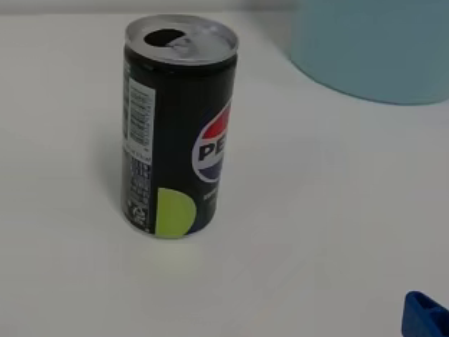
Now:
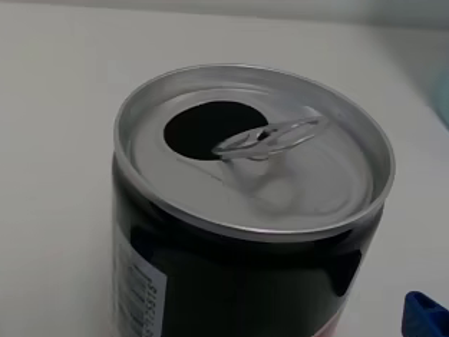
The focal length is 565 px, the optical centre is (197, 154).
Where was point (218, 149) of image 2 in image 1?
[168, 44]
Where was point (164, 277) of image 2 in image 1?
[154, 91]
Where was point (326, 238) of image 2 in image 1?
[214, 65]
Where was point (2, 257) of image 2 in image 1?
[35, 155]
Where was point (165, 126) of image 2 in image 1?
[144, 37]
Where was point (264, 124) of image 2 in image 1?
[185, 35]
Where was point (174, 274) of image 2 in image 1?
[157, 88]
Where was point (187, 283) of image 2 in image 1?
[163, 91]
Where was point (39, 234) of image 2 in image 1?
[54, 143]
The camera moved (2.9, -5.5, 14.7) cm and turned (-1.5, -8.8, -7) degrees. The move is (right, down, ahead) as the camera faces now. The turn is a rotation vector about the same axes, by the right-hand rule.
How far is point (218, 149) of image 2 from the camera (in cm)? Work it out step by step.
Same point in image 1: (168, 44)
Lens distortion: small
Without the rotation = (168, 44) rotated by (1.5, 8.8, 7) degrees = (270, 30)
Parallax in y = 30 - 149 = -119 px
Pixels from centre = 30 - 154 = -124 px
Depth = (focal length × move down - pixels from centre × move ahead) / parallax = (565 × (-5.5) - (-124) × 14.7) / (-119) = (-3107.5 - (-1822.8)) / (-119) = -1284.7 / (-119) = 10.8 cm
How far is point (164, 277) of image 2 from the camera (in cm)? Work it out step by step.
Same point in image 1: (154, 91)
Lens distortion: small
Without the rotation = (154, 91) rotated by (1.5, 8.8, 7) degrees = (250, 76)
Parallax in y = 76 - 277 = -201 px
Pixels from centre = 76 - 154 = -78 px
Depth = (focal length × move down - pixels from centre × move ahead) / parallax = (565 × (-5.5) - (-78) × 14.7) / (-201) = (-3107.5 - (-1146.6)) / (-201) = -1960.9 / (-201) = 9.8 cm
